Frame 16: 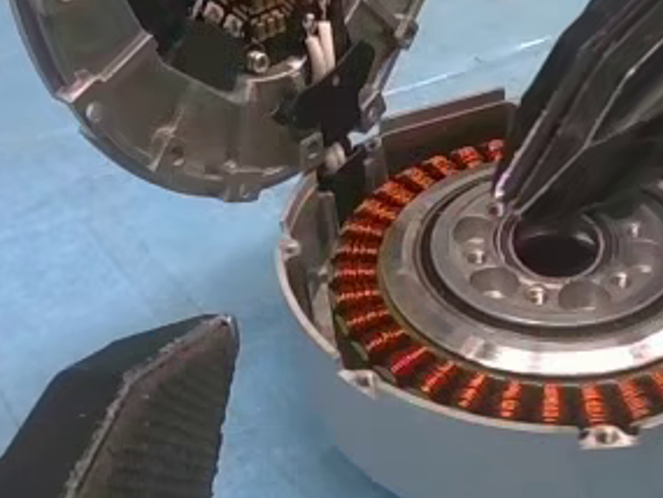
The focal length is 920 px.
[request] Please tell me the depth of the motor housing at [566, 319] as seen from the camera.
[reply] The depth is 14 centimetres.
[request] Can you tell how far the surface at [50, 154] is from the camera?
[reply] About 26 centimetres from the camera.
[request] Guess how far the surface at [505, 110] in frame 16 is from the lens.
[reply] It's roughly 18 centimetres from the lens.
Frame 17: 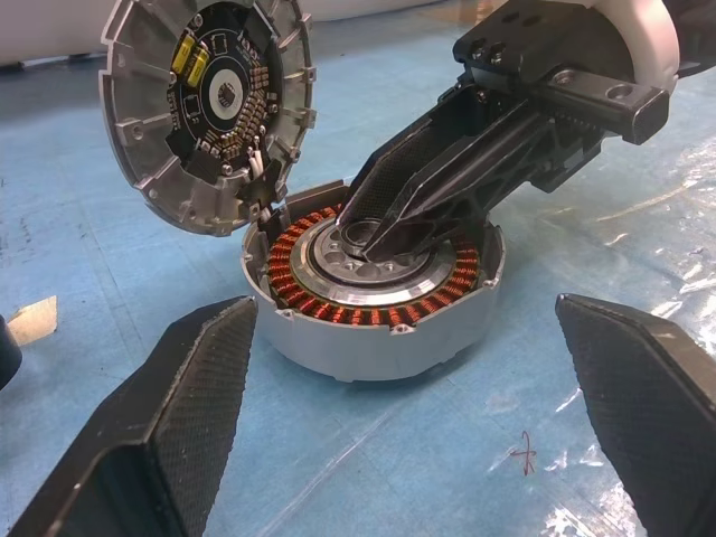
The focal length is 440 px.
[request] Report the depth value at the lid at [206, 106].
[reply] Looks like 14 centimetres.
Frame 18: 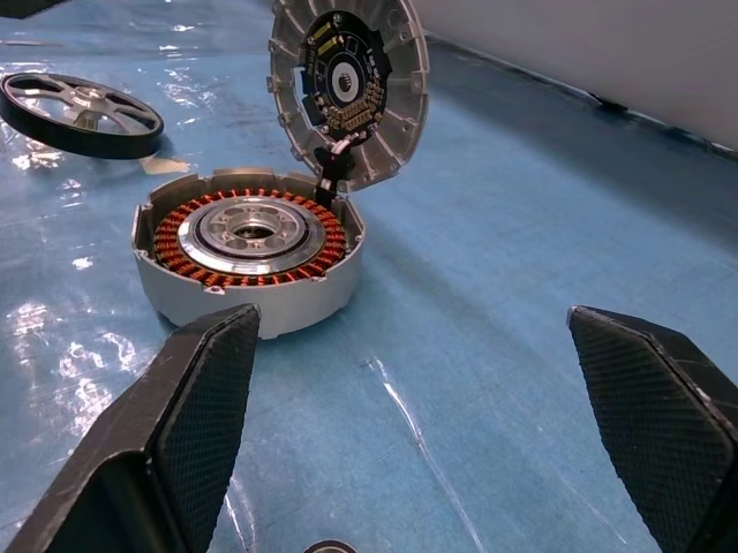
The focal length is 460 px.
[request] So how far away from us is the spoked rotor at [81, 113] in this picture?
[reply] About 27 centimetres from the camera.
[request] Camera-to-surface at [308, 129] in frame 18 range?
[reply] Roughly 22 centimetres.
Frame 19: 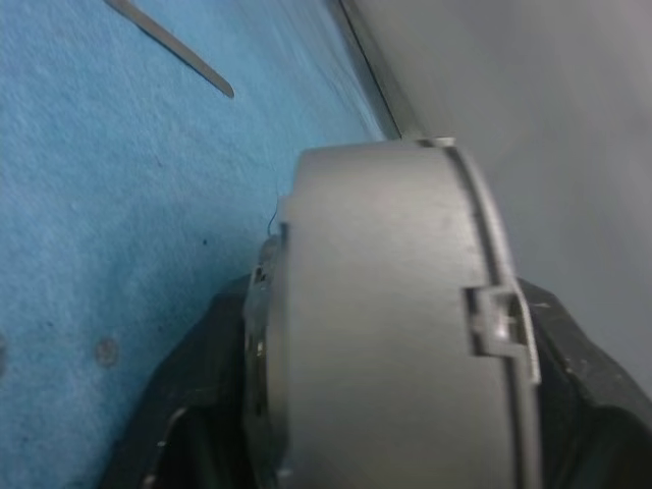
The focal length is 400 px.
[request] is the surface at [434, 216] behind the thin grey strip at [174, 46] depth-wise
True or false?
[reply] false
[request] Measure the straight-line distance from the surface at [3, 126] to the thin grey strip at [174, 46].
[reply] Straight line: 11 centimetres.
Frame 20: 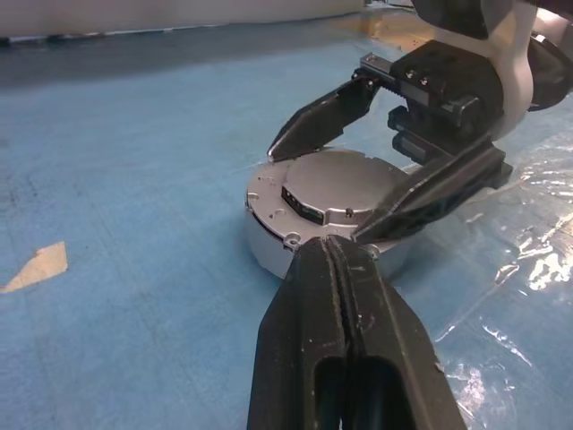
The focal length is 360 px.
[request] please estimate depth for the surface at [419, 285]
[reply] About 19 centimetres from the camera.
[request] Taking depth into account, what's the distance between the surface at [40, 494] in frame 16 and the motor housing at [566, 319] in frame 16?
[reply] 9 centimetres
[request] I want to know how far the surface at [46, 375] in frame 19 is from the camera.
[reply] 7 centimetres from the camera.
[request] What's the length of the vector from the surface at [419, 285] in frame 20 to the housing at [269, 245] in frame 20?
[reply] Straight line: 9 centimetres.
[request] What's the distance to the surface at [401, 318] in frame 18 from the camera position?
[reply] It's about 21 centimetres away.
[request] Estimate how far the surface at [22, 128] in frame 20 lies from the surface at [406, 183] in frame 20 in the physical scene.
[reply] It comes to 33 centimetres.
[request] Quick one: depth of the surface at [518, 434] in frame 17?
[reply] The depth is 14 centimetres.
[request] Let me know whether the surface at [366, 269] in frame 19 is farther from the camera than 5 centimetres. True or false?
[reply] true
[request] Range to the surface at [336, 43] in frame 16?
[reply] Maybe 16 centimetres.
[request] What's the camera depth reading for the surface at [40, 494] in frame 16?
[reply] Estimated at 7 centimetres.
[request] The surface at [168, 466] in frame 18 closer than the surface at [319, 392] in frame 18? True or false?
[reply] true
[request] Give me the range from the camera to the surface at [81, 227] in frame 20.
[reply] Estimated at 21 centimetres.
